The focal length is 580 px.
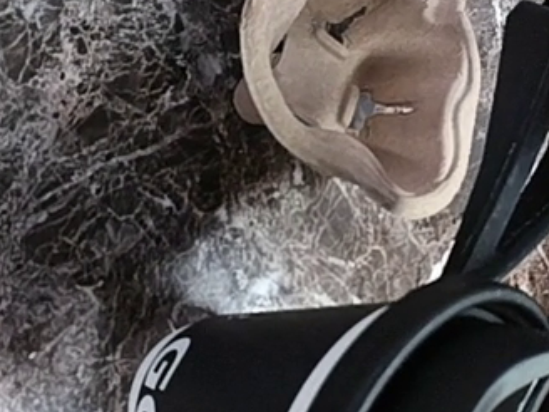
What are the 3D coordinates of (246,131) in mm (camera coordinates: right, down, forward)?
(-10, -27, 207)

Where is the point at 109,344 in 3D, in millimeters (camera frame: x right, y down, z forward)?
(-52, 42, 171)

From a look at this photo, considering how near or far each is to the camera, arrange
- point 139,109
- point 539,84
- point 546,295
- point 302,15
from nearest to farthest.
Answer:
1. point 539,84
2. point 139,109
3. point 302,15
4. point 546,295

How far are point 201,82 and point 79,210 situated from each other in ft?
0.204

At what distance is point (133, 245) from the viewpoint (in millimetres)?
179

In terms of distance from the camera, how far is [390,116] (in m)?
0.222

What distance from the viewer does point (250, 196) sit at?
0.672ft

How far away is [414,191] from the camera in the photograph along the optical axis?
193 millimetres

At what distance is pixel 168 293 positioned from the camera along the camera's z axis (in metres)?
0.184

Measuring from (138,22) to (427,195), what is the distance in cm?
11.5

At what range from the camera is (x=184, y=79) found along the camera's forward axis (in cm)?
19.3

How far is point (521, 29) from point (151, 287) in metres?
0.134

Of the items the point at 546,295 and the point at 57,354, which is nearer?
the point at 57,354

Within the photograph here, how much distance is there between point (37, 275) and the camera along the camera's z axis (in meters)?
0.160

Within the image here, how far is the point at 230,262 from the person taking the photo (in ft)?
0.651

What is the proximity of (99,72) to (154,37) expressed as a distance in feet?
0.080

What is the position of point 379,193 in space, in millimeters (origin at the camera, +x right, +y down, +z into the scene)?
(32, -4, 176)

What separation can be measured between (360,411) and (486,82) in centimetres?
26.0

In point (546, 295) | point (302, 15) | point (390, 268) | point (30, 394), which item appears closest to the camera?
point (30, 394)

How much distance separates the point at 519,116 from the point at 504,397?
79mm

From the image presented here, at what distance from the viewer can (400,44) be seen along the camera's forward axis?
0.750ft

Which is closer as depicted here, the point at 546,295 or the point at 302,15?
the point at 302,15

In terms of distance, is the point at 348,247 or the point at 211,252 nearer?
the point at 211,252
